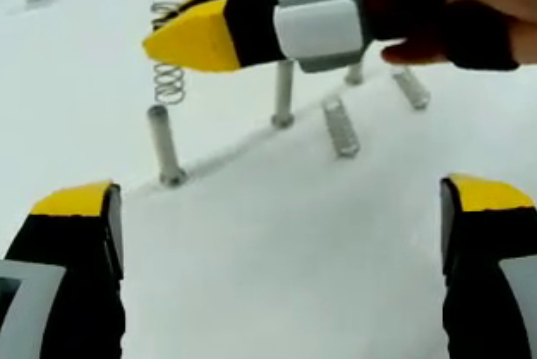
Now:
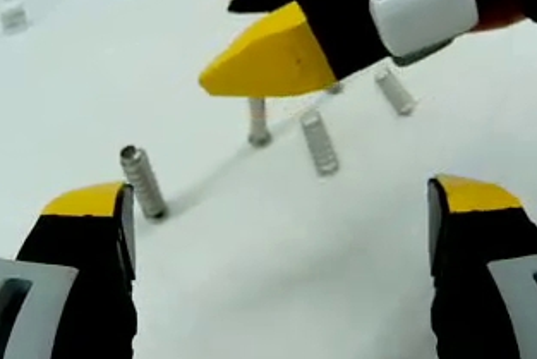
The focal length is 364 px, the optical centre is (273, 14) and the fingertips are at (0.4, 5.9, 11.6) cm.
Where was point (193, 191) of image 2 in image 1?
[211, 162]
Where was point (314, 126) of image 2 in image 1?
[336, 111]
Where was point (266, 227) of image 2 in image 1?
[285, 201]
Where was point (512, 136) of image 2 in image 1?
[519, 137]
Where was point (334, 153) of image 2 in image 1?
[354, 137]
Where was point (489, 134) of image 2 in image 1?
[499, 134]
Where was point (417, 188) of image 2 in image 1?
[430, 179]
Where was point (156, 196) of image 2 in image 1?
[173, 162]
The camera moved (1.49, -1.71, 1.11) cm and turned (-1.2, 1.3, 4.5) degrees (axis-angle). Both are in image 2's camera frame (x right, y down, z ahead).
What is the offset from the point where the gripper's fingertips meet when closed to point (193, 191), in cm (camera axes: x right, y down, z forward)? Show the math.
In image 1: (211, 162)
Lens distortion: too large to triangulate
Depth by eye: about 21.1 cm
Right of the camera: about -5.2 cm
Down from the camera: about 11.4 cm
From the fingertips = (right, down, depth) - fingertips = (-5.2, 11.4, 21.1) - (0.4, 5.9, 11.6) = (-5.6, 5.5, 9.5) cm
If I closed now, would that point be between the fingertips? no
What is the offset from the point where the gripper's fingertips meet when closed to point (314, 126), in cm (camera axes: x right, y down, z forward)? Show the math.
In image 1: (336, 111)
Lens distortion: small
With the camera's turn undone = (336, 111) rotated by (1.2, -1.3, -4.5) degrees = (334, 98)
Shift in y = 98 - 126 = -28 px
Pixels from centre = 98 - 14 = 84 px
Depth = (focal length * move down - pixels from centre * move ahead) / shift = (364 * (-1.71) - 84 * 1.11) / (-28) = (-622.44 - 93.24) / (-28) = -715.68 / (-28) = 25.6 cm
Right of the camera: about 3.0 cm
Down from the camera: about 8.2 cm
From the fingertips = (right, down, depth) - fingertips = (3.0, 8.2, 25.6) - (0.4, 5.9, 11.6) = (2.6, 2.3, 14.0) cm
If I closed now, would that point be between the fingertips? no
